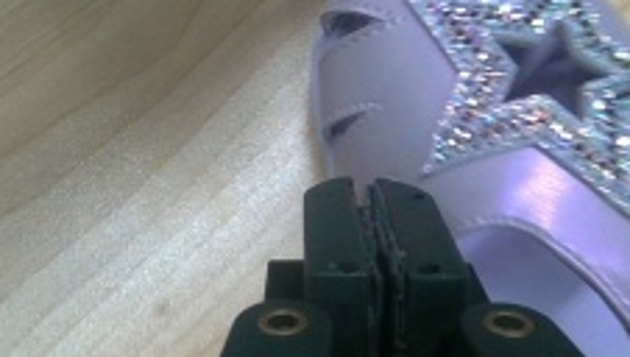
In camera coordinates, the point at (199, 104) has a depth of 0.15 metres.
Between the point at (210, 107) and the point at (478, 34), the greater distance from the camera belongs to the point at (210, 107).
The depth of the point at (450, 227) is 0.09 metres.
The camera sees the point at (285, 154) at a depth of 0.15 metres.
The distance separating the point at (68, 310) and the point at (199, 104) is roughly 0.06 metres.
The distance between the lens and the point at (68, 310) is 0.13 metres.
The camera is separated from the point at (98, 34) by 0.15 metres.
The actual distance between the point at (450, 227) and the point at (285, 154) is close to 0.06 metres.
